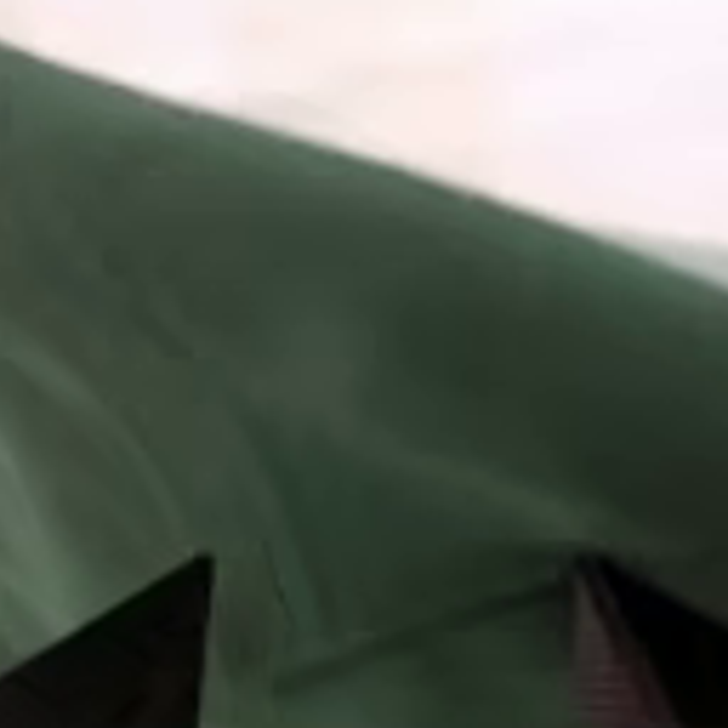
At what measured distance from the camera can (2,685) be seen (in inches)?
5.77

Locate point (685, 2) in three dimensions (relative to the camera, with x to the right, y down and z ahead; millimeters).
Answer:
(34, -39, 138)

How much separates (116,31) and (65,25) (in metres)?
0.01

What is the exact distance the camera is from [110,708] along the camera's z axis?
0.15m

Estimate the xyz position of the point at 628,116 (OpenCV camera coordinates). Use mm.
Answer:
(30, -28, 148)

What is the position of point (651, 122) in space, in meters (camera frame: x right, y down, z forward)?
(0.033, -0.027, 0.147)

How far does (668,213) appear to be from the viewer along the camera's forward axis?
0.15 m

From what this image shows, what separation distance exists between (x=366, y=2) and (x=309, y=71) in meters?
0.01

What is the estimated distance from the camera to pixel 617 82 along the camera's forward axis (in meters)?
0.15

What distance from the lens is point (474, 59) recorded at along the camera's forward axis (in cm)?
15.7

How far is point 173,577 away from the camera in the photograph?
0.599 feet

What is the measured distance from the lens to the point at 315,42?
0.560 feet

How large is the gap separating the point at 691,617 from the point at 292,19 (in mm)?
93

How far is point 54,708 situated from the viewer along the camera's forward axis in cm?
14.0

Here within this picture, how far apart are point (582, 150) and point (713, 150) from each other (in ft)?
0.05

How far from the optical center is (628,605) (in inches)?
6.68
